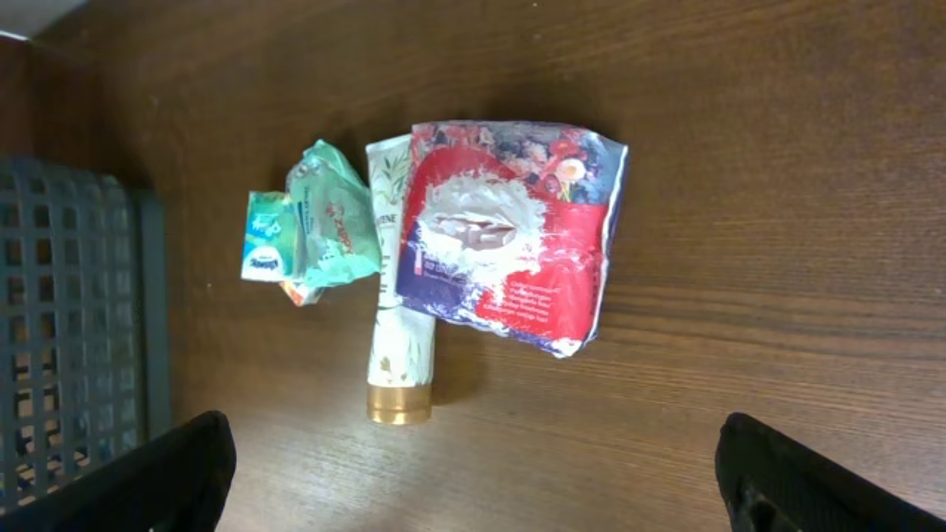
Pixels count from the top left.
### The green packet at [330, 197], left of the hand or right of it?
Should be left.

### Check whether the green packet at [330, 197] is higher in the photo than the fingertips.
Yes.

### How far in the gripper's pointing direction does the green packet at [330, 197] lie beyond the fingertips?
28.9 cm ahead.

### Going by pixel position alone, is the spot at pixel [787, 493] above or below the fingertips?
In the image, the spot at pixel [787, 493] is below the fingertips.

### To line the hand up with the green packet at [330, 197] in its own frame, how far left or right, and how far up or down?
Move the gripper 11.0 cm left and 3.7 cm down.

